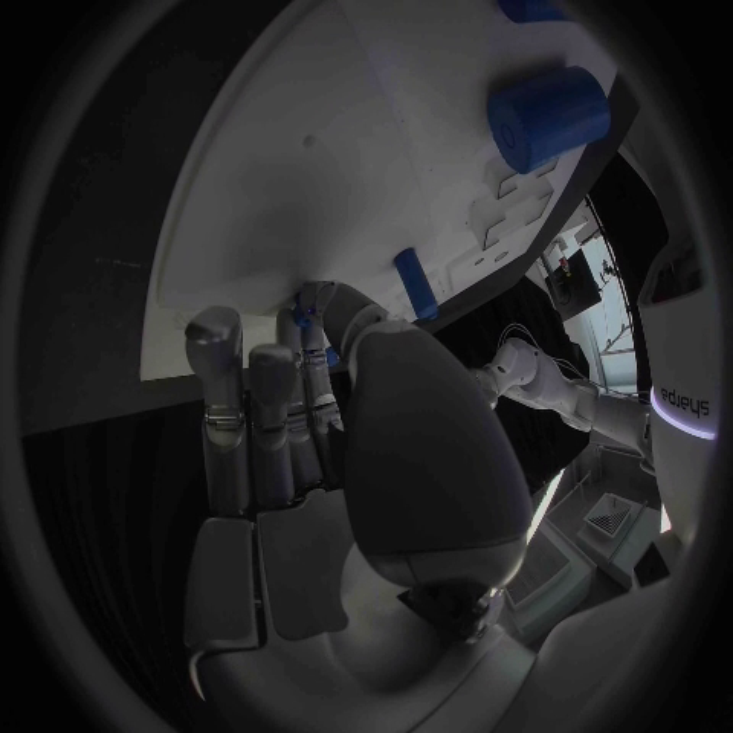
How far would I have to move to get from the surface at (x=464, y=148) to the surface at (x=497, y=165) in a straight line? In centimetres, please.

Close to 3.3 cm.

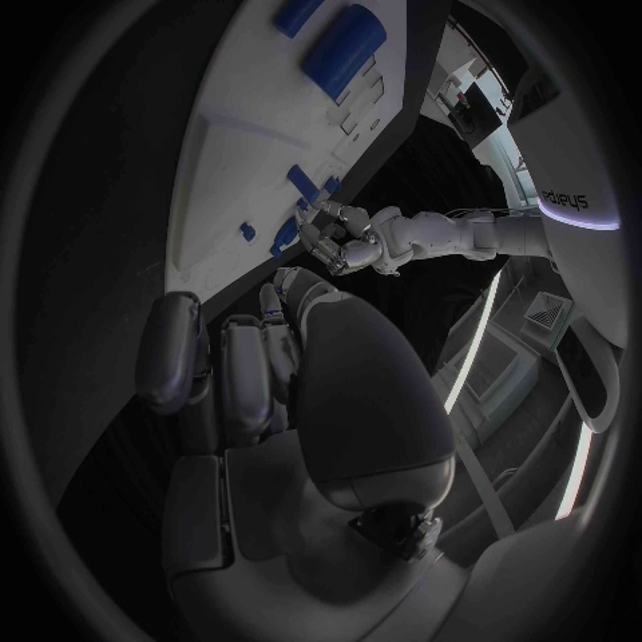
How far would I have to move to get from the surface at (x=379, y=147) to the surface at (x=417, y=329) in a straight line? In centimetres, please.

Close to 110.7 cm.

